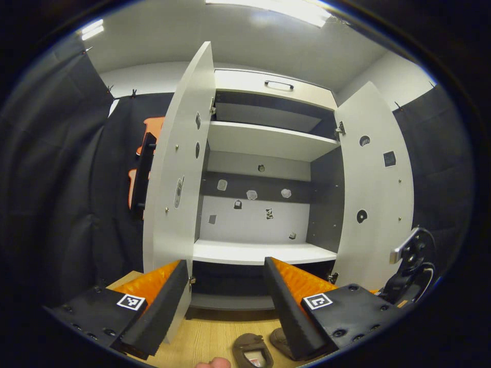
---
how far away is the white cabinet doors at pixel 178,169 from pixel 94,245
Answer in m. The white cabinet doors at pixel 178,169 lie at a distance from pixel 94,245 of about 1.004 m.
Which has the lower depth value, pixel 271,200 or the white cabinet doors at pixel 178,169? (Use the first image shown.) Looking at pixel 271,200 and the white cabinet doors at pixel 178,169, what sits nearer the lens is the white cabinet doors at pixel 178,169.
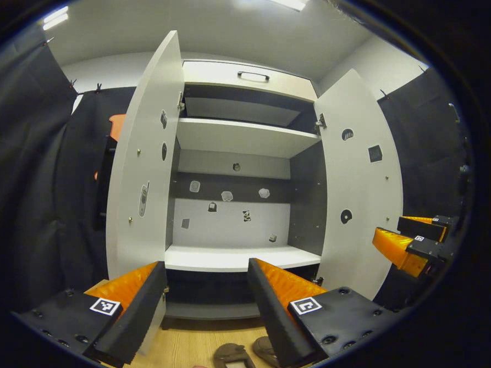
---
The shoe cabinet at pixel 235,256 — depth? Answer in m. The shoe cabinet at pixel 235,256 is at a depth of 0.503 m.
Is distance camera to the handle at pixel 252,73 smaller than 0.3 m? no
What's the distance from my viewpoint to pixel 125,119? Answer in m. Pixel 125,119 sits 0.152 m from the camera.
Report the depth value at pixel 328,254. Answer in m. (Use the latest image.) Pixel 328,254 is at a depth of 0.440 m.
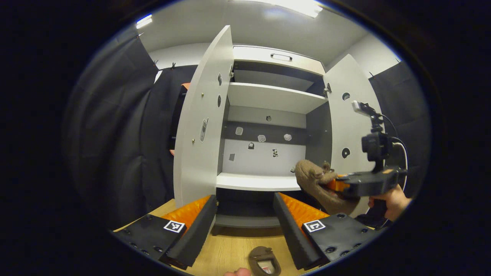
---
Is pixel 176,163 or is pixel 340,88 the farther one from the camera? Of pixel 176,163 and pixel 340,88, the camera is farther from pixel 340,88.
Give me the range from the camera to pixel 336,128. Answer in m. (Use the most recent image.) From where the picture was taken, pixel 336,128 is about 0.393 m away.
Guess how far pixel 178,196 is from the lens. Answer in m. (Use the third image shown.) Seen from the camera, pixel 178,196 lies at a depth of 0.143 m.
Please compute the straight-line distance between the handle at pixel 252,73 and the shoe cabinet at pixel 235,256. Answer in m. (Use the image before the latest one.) The direct distance between the handle at pixel 252,73 and the shoe cabinet at pixel 235,256 works out to 0.712 m.
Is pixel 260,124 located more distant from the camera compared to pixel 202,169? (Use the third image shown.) yes
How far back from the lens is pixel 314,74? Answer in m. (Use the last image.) The range from the camera to pixel 314,74 is 0.474 m.
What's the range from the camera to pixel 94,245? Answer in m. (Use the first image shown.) The photo places pixel 94,245 at a depth of 0.600 m.
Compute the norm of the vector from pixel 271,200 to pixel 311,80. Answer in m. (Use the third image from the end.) The distance from pixel 271,200 to pixel 311,80 is 2.005 m.
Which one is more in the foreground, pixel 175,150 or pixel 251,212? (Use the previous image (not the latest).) The nearer to the camera, of pixel 175,150 and pixel 251,212, is pixel 175,150.
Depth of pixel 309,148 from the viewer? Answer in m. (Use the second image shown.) The camera is separated from pixel 309,148 by 0.617 m.
